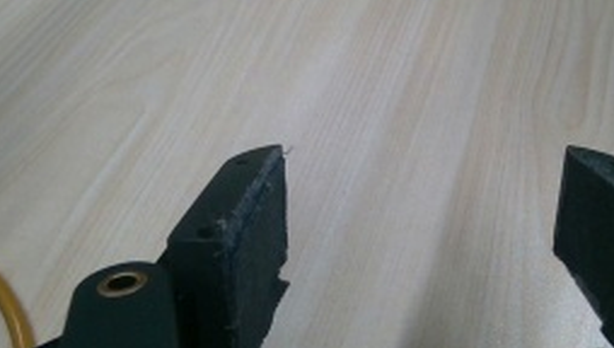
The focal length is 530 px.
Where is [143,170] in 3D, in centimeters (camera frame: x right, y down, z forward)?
(-5.8, -0.2, 19.8)

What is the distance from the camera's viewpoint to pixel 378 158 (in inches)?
7.30

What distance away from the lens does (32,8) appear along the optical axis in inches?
10.23

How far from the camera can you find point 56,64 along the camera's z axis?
23.6 centimetres

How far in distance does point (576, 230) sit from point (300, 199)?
0.102m

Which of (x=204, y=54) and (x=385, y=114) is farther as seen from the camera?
(x=204, y=54)

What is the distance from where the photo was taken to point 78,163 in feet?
0.671

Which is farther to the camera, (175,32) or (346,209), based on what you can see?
(175,32)

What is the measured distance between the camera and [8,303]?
174 mm

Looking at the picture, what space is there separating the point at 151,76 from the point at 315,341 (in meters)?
0.131

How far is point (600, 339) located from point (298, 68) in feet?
0.475

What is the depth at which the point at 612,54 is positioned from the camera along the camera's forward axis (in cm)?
19.4

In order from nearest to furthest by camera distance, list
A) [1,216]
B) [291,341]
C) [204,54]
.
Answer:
[291,341] < [1,216] < [204,54]

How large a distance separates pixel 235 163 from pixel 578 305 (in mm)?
113

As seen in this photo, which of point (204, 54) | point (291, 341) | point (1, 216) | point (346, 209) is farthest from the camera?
point (204, 54)

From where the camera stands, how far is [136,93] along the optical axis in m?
0.220

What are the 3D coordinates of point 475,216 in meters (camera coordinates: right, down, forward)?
(0.055, 0.014, 0.167)

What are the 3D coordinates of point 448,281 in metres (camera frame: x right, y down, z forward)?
(0.043, 0.033, 0.157)

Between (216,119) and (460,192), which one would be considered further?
(216,119)

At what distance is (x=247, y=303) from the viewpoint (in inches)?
3.11

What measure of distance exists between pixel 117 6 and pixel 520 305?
0.710 feet

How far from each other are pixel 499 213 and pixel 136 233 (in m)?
0.120

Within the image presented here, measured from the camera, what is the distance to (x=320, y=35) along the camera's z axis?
8.79 inches
